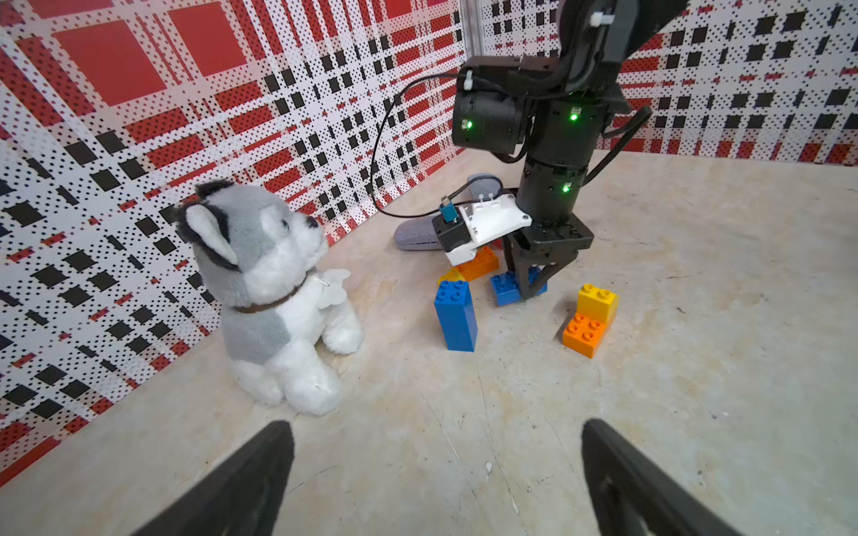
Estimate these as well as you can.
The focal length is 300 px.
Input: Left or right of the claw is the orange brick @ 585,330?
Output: right
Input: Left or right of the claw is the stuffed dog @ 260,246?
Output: left
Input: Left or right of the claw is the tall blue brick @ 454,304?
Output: right
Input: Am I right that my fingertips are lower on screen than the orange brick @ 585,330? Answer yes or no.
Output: yes
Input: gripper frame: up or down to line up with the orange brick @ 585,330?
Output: down
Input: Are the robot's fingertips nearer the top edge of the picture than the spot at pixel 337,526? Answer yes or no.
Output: yes
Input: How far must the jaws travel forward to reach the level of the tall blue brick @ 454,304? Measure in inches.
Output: approx. 7.7 in
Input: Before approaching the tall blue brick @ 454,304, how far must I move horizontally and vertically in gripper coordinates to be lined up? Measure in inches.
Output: 0.8 in to the right, 3.4 in down
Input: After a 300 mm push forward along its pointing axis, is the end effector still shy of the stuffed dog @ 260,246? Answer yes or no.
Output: no
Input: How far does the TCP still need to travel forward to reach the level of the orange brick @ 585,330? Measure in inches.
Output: approx. 7.6 in
